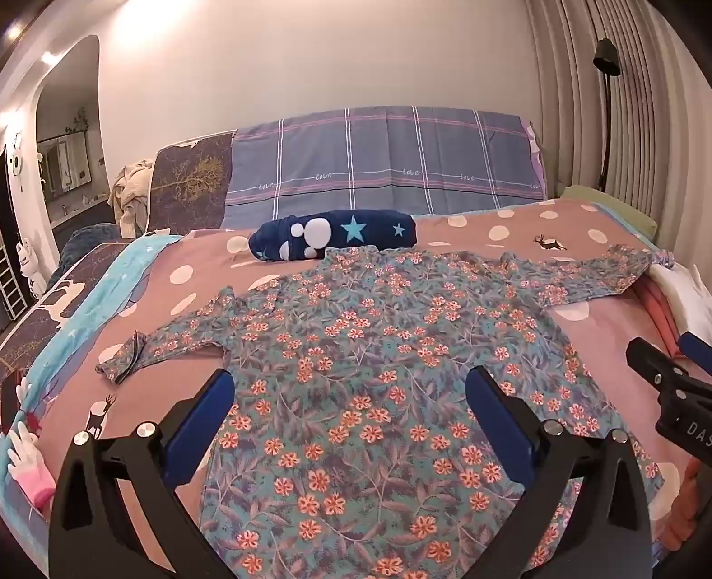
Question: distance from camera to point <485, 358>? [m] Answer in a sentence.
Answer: The estimated depth of point <485, 358> from the camera is 0.280 meters.

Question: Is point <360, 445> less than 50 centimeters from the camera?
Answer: Yes.

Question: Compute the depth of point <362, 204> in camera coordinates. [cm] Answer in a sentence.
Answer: The z-distance from the camera to point <362, 204> is 103.3 centimeters.

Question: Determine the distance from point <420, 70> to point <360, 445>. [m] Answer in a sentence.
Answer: The vector from point <420, 70> to point <360, 445> has a length of 1.517 meters.

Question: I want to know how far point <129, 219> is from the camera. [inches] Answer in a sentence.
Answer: The estimated depth of point <129, 219> from the camera is 39.6 inches.

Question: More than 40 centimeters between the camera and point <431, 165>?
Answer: Yes.

